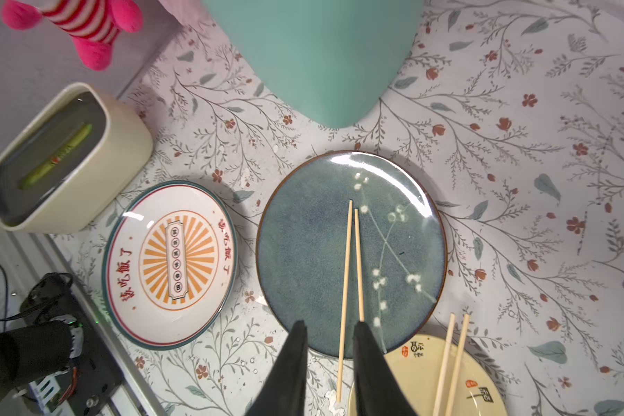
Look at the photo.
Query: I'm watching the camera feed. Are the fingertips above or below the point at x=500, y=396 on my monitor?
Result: above
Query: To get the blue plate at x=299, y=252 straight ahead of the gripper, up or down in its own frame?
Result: down
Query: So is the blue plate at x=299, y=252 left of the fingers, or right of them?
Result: left
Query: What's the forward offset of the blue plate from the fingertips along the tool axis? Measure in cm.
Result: 16.7 centimeters
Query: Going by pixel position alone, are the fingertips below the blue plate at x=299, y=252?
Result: yes
